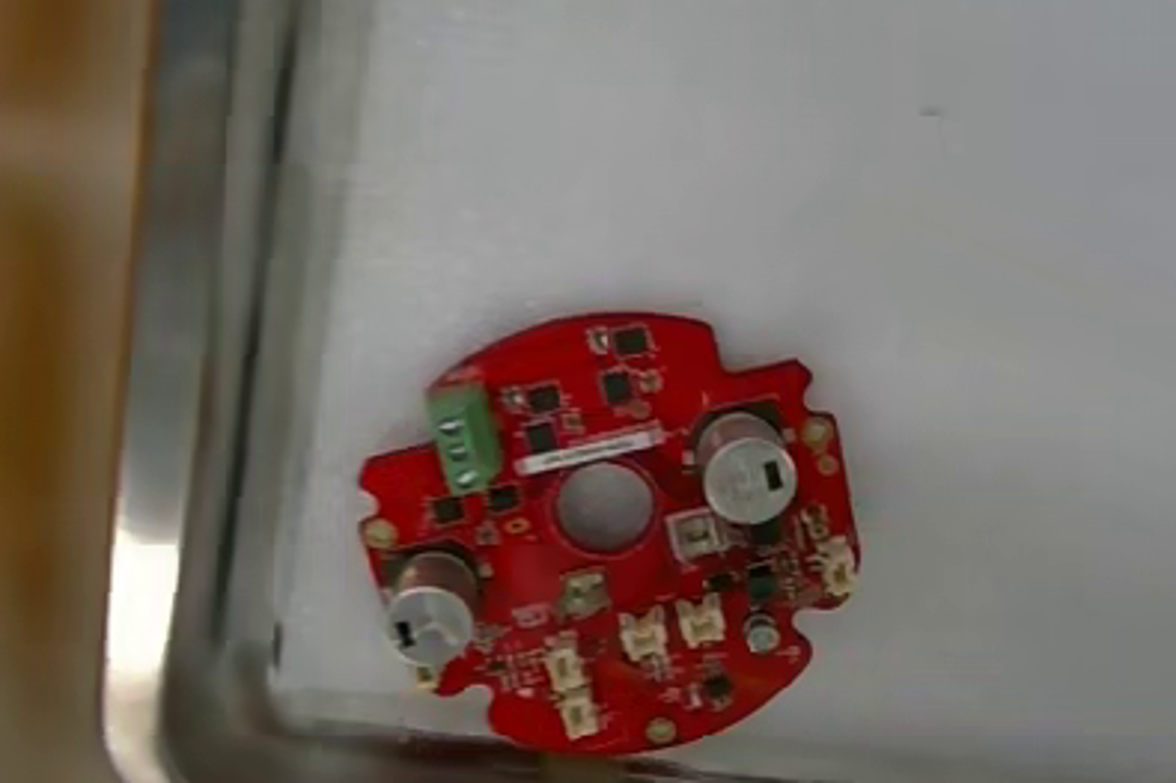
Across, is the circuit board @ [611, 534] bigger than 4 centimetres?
Yes.
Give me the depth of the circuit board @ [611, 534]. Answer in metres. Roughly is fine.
Maybe 0.22 metres.
